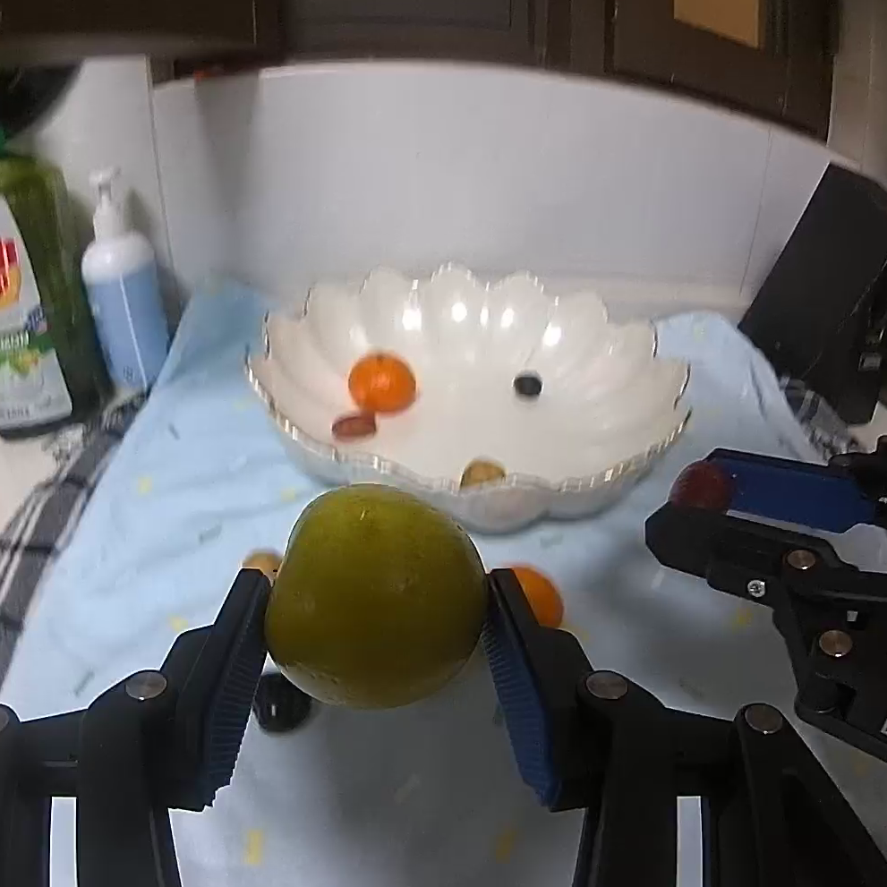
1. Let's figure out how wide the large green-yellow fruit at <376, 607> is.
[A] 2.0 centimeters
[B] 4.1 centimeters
[B]
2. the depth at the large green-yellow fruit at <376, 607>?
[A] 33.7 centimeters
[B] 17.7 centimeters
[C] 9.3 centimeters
[C]
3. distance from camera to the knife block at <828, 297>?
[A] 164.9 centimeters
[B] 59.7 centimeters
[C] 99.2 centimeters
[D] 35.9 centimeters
[D]
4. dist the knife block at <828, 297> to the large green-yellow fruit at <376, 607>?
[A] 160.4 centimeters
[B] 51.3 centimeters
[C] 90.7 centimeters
[B]
